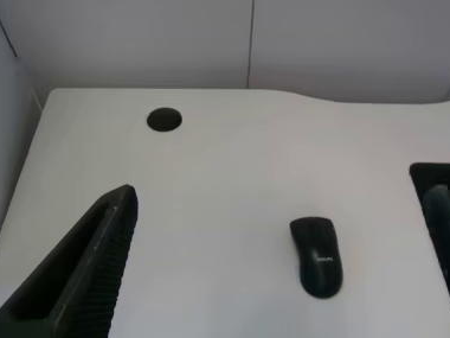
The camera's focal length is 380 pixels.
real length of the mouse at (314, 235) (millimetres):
105
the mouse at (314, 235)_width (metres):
0.050
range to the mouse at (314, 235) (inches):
19.2
